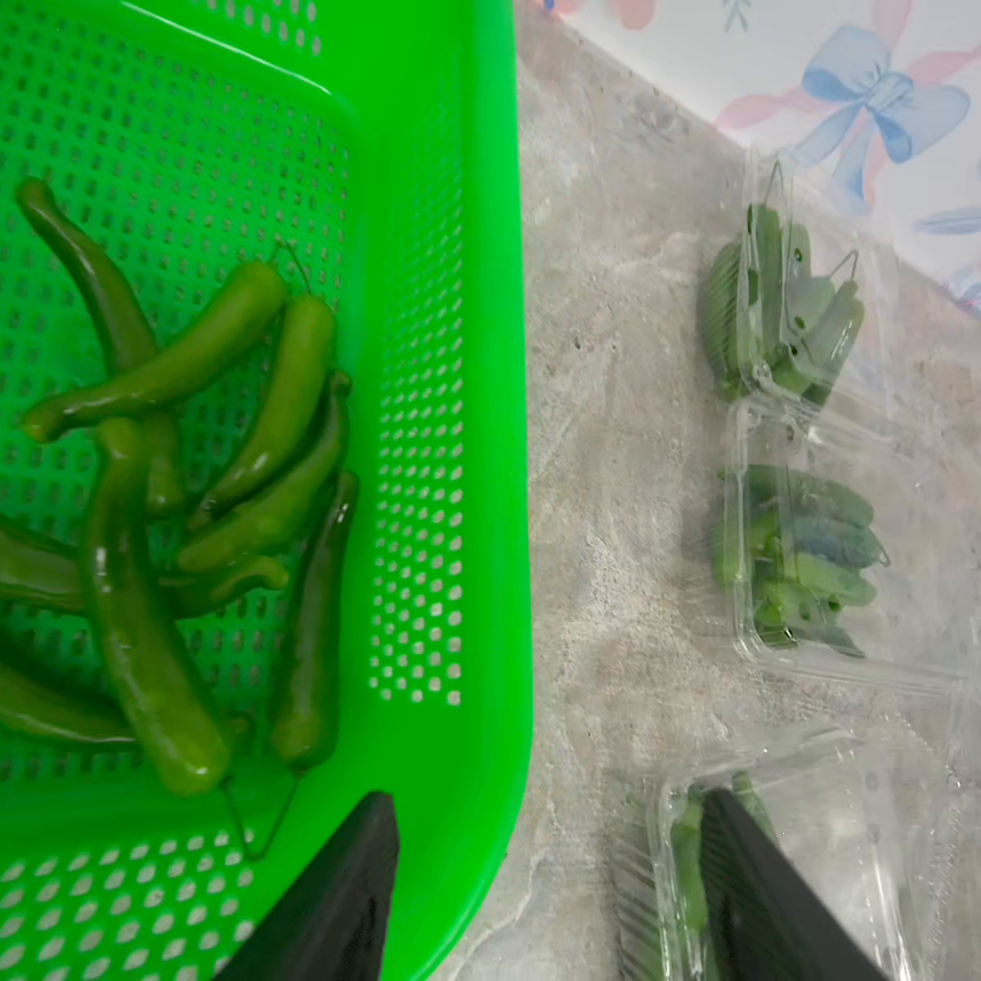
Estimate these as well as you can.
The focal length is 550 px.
* **gripper centering move for the curved green pepper at 227,329:** 114 mm left; 51 mm up
* **fingertips to the bright green basket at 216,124:** 148 mm left; 117 mm up; 225 mm forward
* **forward end effector travel left to the curved green pepper at 227,329:** 136 mm
